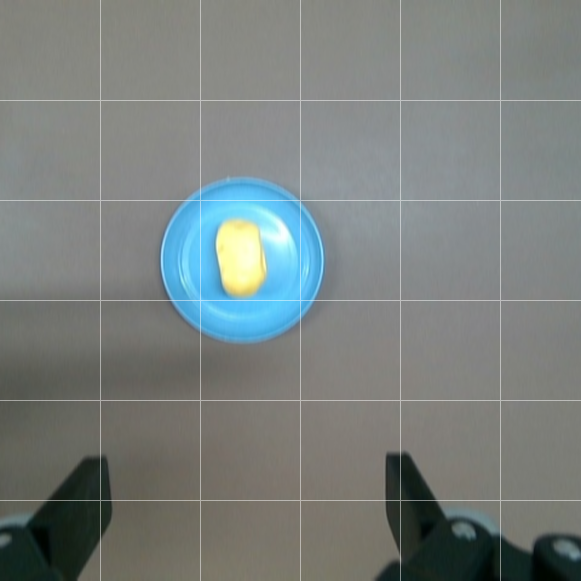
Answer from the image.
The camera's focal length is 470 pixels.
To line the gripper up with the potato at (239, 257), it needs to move 3.1 centimetres left.
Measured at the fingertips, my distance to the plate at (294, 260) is 43.1 centimetres.
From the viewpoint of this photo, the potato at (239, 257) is 53.8 centimetres away.
